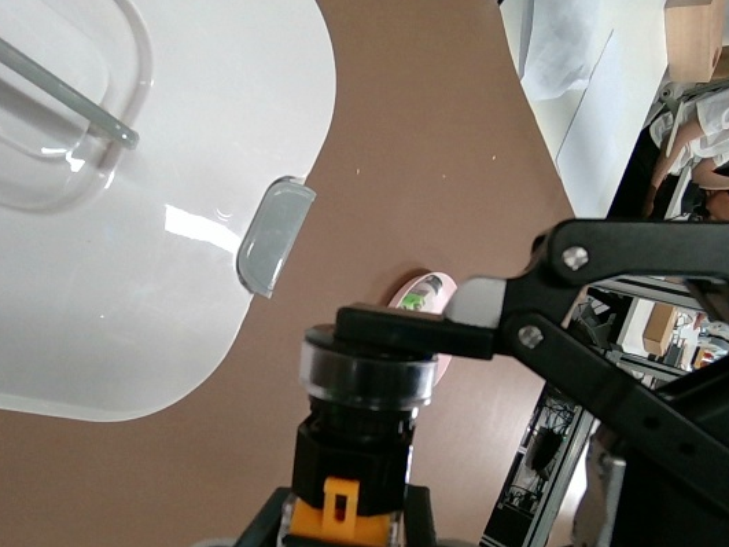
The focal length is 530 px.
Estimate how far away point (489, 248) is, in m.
0.82
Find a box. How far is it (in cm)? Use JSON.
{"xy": [695, 19], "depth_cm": 114.9}
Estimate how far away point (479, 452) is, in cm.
103.6
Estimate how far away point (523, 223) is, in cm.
89.4
